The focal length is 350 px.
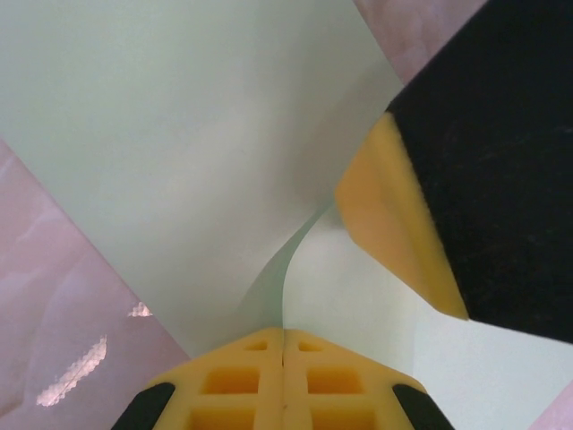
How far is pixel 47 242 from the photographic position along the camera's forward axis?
83 mm

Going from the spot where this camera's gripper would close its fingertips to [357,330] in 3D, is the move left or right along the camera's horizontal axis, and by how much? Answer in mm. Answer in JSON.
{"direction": "right", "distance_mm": 21}

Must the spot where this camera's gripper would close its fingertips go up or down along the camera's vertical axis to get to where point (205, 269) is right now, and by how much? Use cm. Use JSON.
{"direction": "up", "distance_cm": 2.1}

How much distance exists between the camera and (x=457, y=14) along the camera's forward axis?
106mm

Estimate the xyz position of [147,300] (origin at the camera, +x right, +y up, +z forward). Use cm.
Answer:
(-3.3, -2.1, 8.8)

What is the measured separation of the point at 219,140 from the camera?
92mm

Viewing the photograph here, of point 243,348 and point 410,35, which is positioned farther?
point 410,35

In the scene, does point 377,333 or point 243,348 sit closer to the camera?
point 243,348

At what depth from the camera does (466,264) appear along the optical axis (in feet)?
0.17

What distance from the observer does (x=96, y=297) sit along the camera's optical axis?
0.09m

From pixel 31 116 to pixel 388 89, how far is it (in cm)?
9.3

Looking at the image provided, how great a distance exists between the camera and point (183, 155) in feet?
0.30

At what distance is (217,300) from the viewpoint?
0.299 ft

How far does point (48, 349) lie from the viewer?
0.272 ft

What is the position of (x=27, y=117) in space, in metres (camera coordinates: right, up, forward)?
(-0.061, 0.024, 0.083)

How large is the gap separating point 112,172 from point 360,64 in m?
0.07

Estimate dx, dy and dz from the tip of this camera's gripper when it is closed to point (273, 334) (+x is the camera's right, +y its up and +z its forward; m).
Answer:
(-0.003, 0.006, -0.008)

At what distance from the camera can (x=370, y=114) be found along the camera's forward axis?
100mm

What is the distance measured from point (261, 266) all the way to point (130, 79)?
0.06 m

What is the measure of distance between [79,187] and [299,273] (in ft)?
0.20

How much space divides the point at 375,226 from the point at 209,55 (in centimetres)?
6.1

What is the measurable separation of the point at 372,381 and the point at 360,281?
0.121ft

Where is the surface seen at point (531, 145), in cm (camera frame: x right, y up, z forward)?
(2.7, 0.8, 3.8)

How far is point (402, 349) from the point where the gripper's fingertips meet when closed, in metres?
0.04
